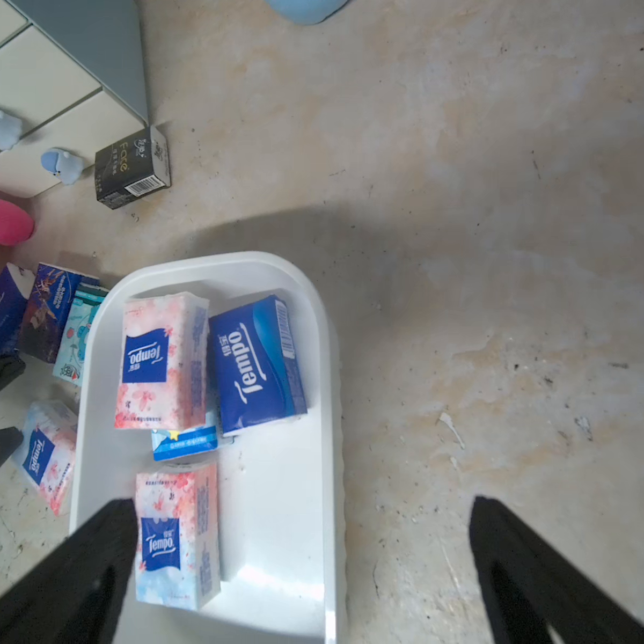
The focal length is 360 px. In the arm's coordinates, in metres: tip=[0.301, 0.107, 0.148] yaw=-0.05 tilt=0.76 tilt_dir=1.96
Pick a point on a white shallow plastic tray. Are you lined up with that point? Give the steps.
White shallow plastic tray: pixel (282, 490)
Going straight down, the gripper lands at: (376, 450)
Offset right in the picture: about -0.062 m
Offset up in the picture: about -0.026 m
Picture right, in the arm's axes = (cos(yaw), sin(yaw)) = (cos(-0.05), sin(-0.05)) = (0.999, -0.050)
Picture up, in the arm's axes = (-sin(yaw), cos(yaw)) = (0.050, 0.999)
Move = offset right * picture right + offset up * picture up = -0.062 * (0.999, -0.050) + (-0.026) * (0.050, 0.999) = (-0.063, -0.023) m
New position = tip + move = (0.301, 0.107) + (-0.063, -0.023) = (0.238, 0.084) m
Distance to move = sqrt((-0.063)^2 + (-0.023)^2) = 0.067 m
Lined up (within 0.02 m)? 0.067 >= 0.02, so no
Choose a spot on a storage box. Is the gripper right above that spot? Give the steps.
Storage box: pixel (131, 164)
Going straight down, the gripper lands at: (376, 450)
Offset right in the picture: about -0.188 m
Offset up in the picture: about 0.208 m
Picture right, in the arm's axes = (cos(yaw), sin(yaw)) = (cos(-0.05), sin(-0.05)) = (0.999, -0.050)
Picture up, in the arm's axes = (-sin(yaw), cos(yaw)) = (0.050, 0.999)
Move = offset right * picture right + offset up * picture up = -0.188 * (0.999, -0.050) + 0.208 * (0.050, 0.999) = (-0.177, 0.217) m
New position = tip + move = (0.301, 0.107) + (-0.177, 0.217) = (0.124, 0.324) m
Distance to move = sqrt((-0.177)^2 + 0.217^2) = 0.280 m
Lined up (within 0.02 m)? 0.280 >= 0.02, so no
